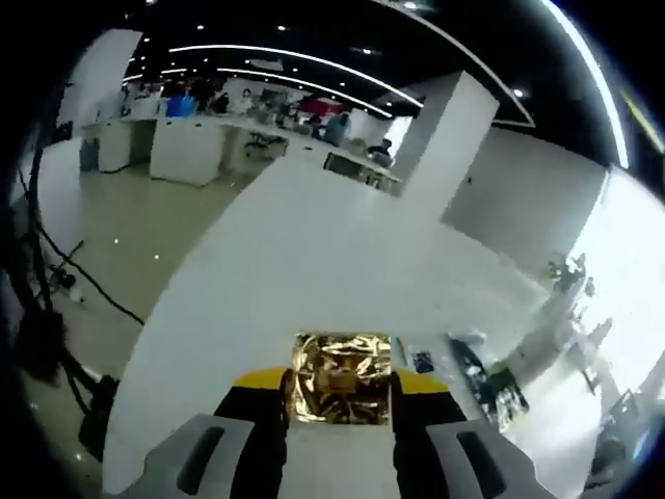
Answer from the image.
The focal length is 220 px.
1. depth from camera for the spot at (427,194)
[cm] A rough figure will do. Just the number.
250
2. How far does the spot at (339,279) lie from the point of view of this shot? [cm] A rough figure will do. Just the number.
22
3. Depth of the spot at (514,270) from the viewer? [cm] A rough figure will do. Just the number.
66
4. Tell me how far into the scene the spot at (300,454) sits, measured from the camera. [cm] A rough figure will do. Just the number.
9
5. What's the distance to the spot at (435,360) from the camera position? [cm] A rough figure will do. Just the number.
17
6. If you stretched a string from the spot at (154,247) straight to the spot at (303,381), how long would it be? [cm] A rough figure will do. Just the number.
158
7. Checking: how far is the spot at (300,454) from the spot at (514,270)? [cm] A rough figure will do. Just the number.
90
